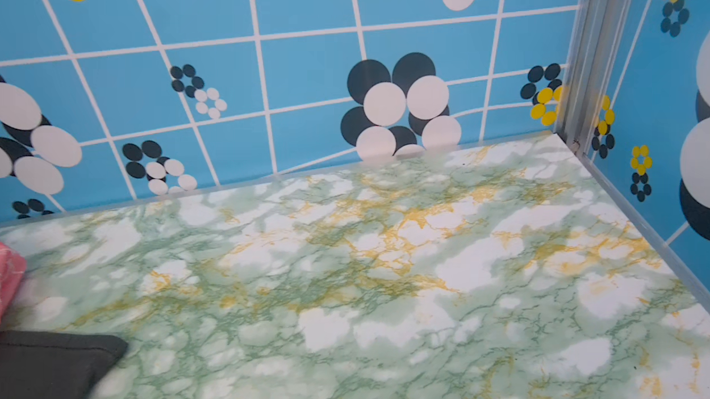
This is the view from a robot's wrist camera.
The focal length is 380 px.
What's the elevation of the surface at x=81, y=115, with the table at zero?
9.9cm.

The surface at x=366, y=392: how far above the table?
0.0cm.

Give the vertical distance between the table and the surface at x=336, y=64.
10.8cm.

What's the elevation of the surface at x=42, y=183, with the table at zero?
2.2cm.

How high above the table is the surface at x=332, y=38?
13.5cm.

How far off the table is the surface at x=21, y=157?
6.0cm.

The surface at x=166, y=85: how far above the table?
11.6cm.

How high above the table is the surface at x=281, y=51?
13.1cm.

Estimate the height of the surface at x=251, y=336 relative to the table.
0.0cm.

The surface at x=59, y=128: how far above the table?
8.9cm.

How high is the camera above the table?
28.2cm.

